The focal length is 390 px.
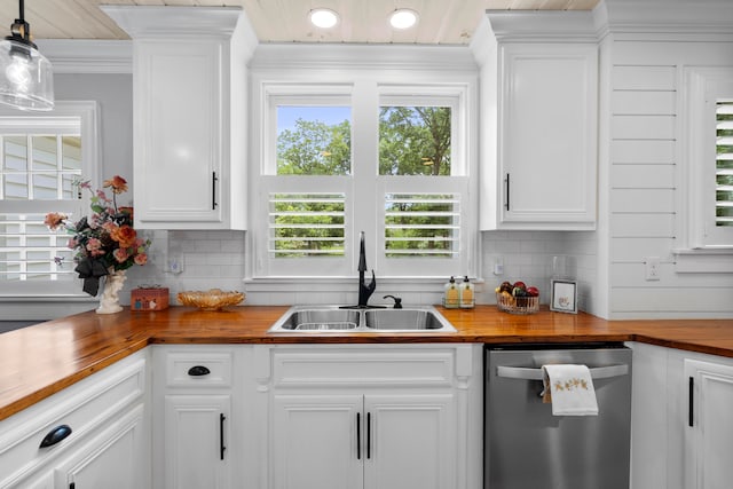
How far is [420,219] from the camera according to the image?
2.45 metres

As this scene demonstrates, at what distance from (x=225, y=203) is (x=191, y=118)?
1.53 ft

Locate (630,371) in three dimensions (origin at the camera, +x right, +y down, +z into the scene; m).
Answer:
(1.16, 0.56, 1.73)

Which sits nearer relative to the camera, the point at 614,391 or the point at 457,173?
the point at 614,391

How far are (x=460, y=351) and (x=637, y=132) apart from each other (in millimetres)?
1455

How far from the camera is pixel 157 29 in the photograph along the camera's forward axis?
6.58 feet

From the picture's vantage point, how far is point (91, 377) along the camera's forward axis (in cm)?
136

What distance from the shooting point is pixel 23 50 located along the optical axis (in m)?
1.22

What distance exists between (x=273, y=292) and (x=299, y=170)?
30.8 inches

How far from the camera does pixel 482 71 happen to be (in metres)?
2.33

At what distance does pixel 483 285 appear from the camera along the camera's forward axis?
7.98ft

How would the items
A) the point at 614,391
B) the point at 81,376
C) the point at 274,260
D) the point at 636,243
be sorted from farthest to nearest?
the point at 274,260 > the point at 636,243 > the point at 614,391 > the point at 81,376

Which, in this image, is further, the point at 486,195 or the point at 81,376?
the point at 486,195

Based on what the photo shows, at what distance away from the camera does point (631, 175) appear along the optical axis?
6.61 feet

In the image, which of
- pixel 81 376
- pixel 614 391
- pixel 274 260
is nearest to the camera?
pixel 81 376

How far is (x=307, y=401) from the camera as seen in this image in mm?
1725

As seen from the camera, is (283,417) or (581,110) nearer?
(283,417)

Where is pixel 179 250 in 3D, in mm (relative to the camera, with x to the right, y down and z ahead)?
(-1140, 35, 2391)

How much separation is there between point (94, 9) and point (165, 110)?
62cm

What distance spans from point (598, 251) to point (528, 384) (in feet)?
2.90

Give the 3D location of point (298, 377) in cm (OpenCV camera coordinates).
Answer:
(-30, 59, 173)

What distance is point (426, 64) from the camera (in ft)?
7.76

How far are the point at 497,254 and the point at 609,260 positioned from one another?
608 mm
